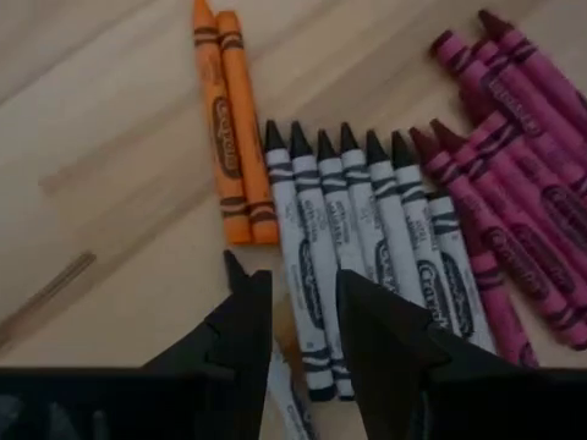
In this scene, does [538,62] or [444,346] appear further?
[538,62]

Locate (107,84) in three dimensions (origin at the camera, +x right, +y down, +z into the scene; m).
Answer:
(-0.066, -0.048, 0.137)

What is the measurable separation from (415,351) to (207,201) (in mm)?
90

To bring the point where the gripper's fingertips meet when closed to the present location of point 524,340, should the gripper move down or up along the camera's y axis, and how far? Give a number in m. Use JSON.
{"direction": "down", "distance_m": 0.020}

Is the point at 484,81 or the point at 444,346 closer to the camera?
the point at 444,346

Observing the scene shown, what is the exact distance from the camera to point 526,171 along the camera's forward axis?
0.144m

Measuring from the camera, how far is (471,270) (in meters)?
0.136

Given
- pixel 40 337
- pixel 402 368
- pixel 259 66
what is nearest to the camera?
pixel 402 368

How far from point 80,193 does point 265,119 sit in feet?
0.226

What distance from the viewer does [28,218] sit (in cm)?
12.7

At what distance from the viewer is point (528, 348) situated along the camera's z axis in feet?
0.445

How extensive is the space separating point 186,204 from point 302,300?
5.1 cm

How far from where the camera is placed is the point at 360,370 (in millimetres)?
87

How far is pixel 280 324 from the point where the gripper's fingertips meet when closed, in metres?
0.026

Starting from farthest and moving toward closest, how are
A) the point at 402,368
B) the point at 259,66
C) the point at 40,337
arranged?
1. the point at 259,66
2. the point at 40,337
3. the point at 402,368

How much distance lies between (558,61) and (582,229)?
0.068m

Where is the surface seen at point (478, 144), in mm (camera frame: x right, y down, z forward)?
(65, -27, 143)

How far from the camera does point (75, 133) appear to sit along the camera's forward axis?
13.3cm

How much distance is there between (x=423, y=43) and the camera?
0.154m

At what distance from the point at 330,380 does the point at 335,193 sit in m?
0.060

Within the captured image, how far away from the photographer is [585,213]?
0.469 ft

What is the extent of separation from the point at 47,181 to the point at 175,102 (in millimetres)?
51

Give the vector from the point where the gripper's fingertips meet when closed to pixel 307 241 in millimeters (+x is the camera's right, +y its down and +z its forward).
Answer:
(-1, -13, 21)

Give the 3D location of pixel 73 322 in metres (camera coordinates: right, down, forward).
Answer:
(-0.071, 0.033, 0.124)

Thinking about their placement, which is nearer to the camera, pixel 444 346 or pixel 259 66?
pixel 444 346

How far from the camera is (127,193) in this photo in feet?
0.433

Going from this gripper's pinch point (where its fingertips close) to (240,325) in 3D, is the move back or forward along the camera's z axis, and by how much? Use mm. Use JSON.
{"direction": "back", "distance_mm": 37}
